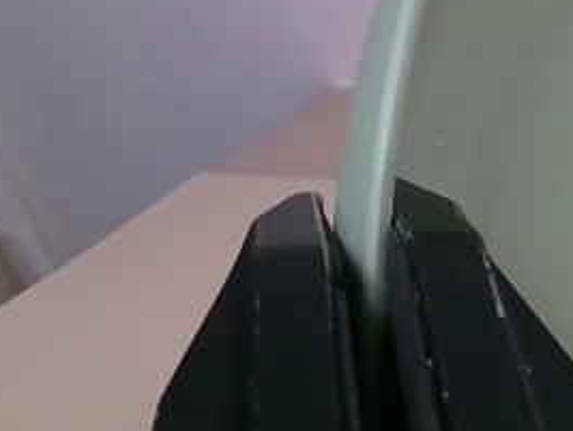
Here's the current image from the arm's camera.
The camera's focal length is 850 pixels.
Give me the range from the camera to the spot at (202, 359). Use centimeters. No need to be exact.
7 cm from the camera.
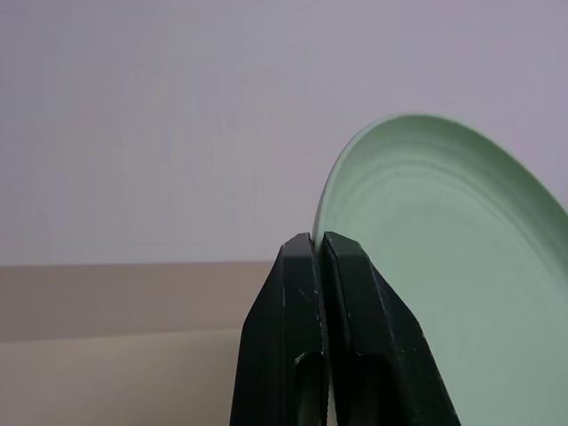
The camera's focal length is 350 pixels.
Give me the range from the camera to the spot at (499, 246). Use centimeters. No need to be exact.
19 cm from the camera.
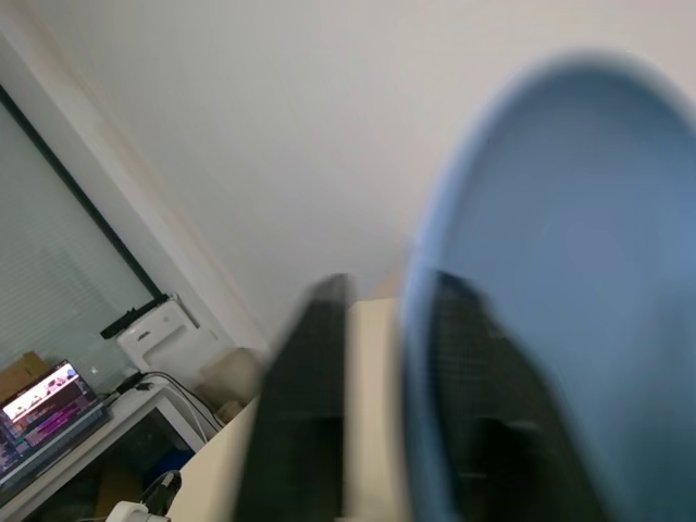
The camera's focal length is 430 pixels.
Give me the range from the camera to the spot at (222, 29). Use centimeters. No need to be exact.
83 cm from the camera.
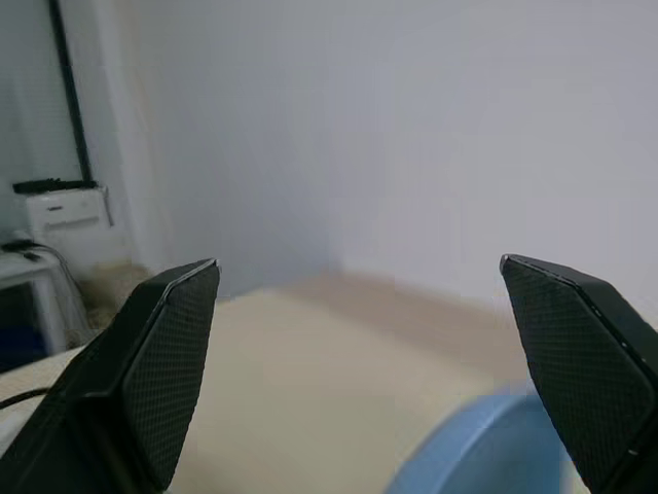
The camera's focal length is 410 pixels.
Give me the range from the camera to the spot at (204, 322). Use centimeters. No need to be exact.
9 cm from the camera.
